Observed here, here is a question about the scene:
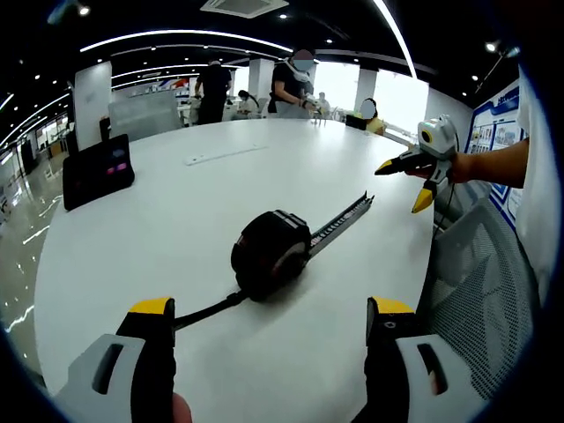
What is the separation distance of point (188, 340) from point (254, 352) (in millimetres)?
67

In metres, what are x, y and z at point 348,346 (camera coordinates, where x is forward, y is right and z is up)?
(0.152, 0.076, -0.142)

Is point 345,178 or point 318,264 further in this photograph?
point 345,178

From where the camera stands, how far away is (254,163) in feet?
1.670

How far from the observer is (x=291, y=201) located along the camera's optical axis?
14.37 inches

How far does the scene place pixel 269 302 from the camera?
192mm

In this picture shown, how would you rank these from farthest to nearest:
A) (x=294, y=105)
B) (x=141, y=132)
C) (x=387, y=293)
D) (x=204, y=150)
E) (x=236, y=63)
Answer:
(x=236, y=63)
(x=294, y=105)
(x=141, y=132)
(x=204, y=150)
(x=387, y=293)

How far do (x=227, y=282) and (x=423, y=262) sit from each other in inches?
12.70

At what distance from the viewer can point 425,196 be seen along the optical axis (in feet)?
0.773

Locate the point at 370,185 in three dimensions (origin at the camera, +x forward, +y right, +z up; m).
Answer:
(0.483, 0.267, 0.082)

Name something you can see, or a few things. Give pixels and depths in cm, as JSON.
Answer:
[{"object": "case", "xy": [271, 252], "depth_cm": 15.4}, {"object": "table", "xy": [291, 145], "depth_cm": 70.3}]

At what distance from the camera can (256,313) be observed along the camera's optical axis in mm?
179

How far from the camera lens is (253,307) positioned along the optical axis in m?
0.184

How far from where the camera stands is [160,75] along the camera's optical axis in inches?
157.57

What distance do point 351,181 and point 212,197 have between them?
14.09 inches

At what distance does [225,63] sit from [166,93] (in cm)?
628.2

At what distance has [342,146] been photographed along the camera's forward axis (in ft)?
2.699

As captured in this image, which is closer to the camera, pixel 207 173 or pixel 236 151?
pixel 207 173
